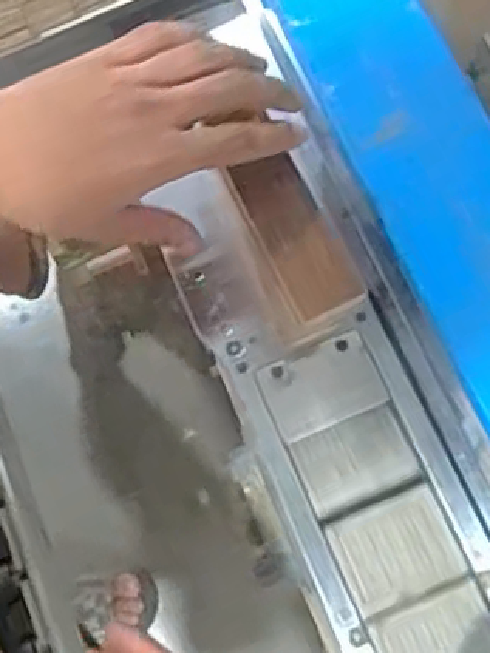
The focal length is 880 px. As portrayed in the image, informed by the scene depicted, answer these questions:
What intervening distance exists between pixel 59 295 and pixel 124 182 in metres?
1.197

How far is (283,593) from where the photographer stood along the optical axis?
150.3 cm

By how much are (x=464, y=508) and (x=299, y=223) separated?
8.69 inches

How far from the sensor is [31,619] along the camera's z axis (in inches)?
24.45

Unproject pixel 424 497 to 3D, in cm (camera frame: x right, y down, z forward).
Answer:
(12.0, 11.1, 63.0)

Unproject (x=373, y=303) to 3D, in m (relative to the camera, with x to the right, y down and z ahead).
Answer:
(0.091, -0.019, 0.641)

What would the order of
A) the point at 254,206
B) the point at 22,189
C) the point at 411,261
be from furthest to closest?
1. the point at 254,206
2. the point at 411,261
3. the point at 22,189

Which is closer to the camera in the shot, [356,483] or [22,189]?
[22,189]

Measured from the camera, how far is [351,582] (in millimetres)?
622

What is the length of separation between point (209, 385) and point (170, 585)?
0.329 m

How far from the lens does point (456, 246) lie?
1.887 ft

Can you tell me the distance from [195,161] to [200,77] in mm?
46

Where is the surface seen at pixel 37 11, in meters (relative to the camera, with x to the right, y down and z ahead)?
(-0.171, -0.259, 0.681)

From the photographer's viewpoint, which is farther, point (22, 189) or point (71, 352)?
point (71, 352)

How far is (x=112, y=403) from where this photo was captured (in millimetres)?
1600

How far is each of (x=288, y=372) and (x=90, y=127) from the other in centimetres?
28.4

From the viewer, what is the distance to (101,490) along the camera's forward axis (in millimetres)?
1601

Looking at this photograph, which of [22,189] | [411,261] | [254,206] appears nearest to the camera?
[22,189]

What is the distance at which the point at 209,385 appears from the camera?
155.5 cm

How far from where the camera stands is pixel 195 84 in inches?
17.73

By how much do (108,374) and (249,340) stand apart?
3.222 ft

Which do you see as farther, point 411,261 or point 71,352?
point 71,352

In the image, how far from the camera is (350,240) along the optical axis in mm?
641
